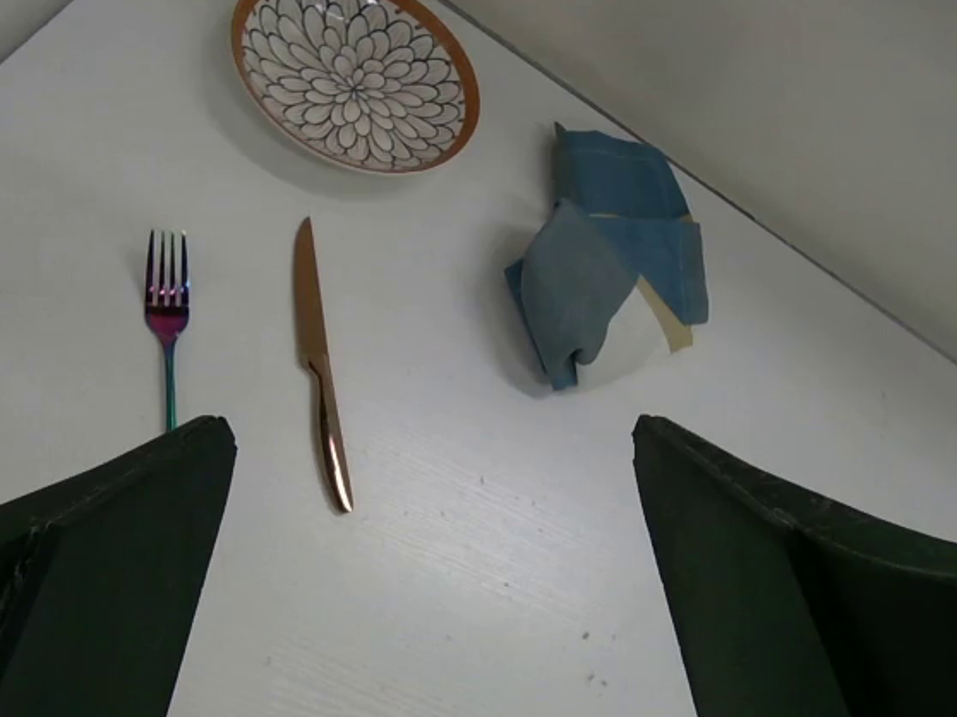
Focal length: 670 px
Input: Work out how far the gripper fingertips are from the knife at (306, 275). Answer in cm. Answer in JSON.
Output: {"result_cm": 35.2}
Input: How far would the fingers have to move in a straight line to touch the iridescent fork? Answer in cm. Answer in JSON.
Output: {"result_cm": 34.6}
